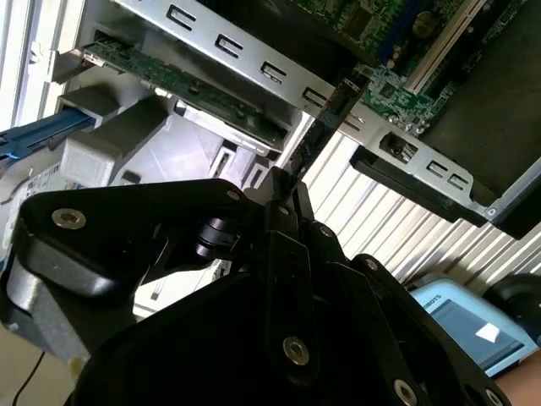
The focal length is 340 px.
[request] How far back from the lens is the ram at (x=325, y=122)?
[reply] 14 centimetres
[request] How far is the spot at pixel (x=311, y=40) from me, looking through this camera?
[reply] 16 centimetres
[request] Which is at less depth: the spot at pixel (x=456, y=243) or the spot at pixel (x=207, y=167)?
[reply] the spot at pixel (x=207, y=167)
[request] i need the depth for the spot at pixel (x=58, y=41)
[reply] 19 centimetres
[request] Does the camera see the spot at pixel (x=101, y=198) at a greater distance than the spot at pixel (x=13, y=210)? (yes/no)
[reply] no
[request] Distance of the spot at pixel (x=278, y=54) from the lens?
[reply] 15 centimetres
